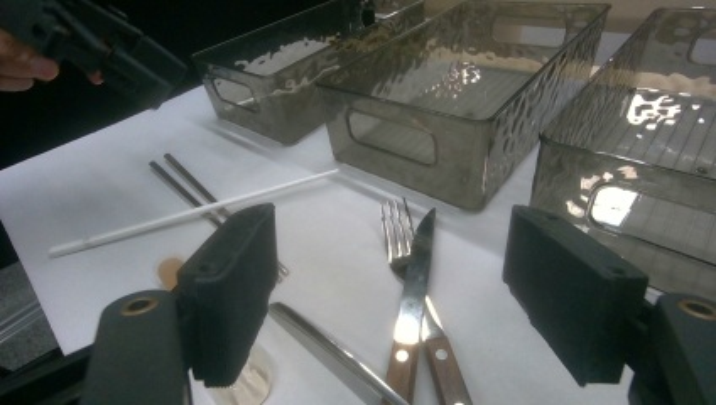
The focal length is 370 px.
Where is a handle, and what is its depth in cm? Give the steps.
Pixel: (446, 377)
Edge pixels: (432, 377), (458, 368)
Span in the image = √((458 − 432)² + (377 − 368)²) = 28 px
Physical span ≈ 1.3 cm
Depth = focal length × physical span ÷ span in the image = 370 × 1.3 ÷ 28 = 17.2 cm
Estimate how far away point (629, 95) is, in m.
0.356
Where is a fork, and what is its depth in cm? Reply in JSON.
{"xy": [395, 220], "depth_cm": 27.7}
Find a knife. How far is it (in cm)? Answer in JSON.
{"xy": [406, 333], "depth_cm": 19.6}
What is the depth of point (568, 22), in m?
0.380
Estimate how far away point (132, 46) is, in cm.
30.5
